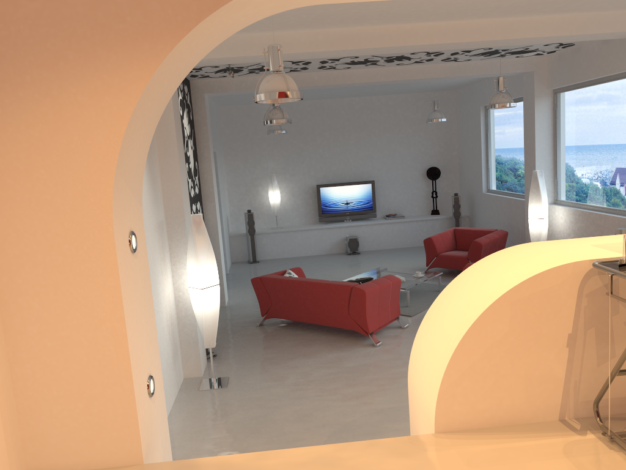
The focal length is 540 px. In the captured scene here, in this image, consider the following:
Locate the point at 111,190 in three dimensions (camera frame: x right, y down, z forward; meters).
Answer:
(-0.82, -0.18, 2.20)

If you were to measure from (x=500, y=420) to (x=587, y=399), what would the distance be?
410mm

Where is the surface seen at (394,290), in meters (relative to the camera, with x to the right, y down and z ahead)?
(1.02, 0.70, 6.82)

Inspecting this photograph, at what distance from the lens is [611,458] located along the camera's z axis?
217 cm

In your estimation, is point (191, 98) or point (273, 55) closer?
point (273, 55)

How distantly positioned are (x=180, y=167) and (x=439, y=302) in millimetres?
3591

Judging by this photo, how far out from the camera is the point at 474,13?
5.22m

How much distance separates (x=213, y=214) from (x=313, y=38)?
3.74 metres

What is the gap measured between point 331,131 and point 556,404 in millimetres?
10634

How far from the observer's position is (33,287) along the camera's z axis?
2240 millimetres

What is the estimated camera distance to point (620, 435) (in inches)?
89.1

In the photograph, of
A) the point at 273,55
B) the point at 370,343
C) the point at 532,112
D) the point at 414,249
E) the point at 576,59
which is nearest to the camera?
the point at 273,55

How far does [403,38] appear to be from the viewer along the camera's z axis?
5.51 metres

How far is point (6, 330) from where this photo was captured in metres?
2.26

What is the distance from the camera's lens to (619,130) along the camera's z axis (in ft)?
22.9

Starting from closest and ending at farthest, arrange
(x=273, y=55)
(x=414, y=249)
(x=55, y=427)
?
(x=55, y=427), (x=273, y=55), (x=414, y=249)

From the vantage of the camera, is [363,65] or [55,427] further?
[363,65]

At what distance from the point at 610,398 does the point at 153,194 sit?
4.10m

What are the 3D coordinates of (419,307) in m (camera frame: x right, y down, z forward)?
(1.52, 1.04, 7.75)

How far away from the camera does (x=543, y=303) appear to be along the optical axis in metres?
2.40

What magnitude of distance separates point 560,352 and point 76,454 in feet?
7.17

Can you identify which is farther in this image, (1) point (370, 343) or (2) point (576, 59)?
(2) point (576, 59)

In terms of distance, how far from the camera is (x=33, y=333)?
227cm
